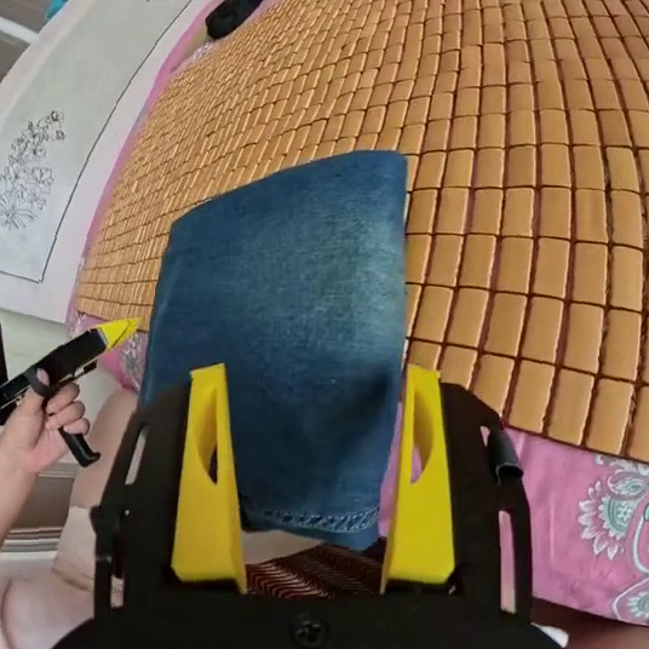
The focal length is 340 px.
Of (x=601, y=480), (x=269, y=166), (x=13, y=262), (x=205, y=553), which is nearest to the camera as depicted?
(x=205, y=553)

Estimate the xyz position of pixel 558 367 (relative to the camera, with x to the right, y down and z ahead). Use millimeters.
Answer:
(130, 20, 162)

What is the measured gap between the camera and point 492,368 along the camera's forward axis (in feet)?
0.606

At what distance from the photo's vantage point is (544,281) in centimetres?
18.0

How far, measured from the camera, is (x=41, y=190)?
31.86 inches

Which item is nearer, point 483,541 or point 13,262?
point 483,541

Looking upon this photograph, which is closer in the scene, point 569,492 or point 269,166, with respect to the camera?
point 569,492

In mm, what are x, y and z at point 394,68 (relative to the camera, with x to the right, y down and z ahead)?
(76, -281, 313)

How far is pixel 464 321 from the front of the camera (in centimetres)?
20.3

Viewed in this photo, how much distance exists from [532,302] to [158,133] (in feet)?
3.035

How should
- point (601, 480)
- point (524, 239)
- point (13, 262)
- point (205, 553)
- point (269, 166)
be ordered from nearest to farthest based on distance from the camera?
point (205, 553) < point (601, 480) < point (524, 239) < point (269, 166) < point (13, 262)

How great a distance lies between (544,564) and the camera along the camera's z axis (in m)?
0.140

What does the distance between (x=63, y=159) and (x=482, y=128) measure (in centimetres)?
119.7

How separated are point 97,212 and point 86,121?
333 mm

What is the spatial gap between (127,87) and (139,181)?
594mm

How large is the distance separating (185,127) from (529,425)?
76.7 cm

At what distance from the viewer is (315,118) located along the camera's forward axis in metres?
0.358

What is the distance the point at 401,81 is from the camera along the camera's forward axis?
304 mm

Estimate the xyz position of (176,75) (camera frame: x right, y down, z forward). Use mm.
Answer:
(-455, -804, 869)

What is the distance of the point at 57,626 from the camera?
0.141 m

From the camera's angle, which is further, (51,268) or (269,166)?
(51,268)

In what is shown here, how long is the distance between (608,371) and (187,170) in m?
0.624

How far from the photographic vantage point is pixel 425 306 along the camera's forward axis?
22.2cm
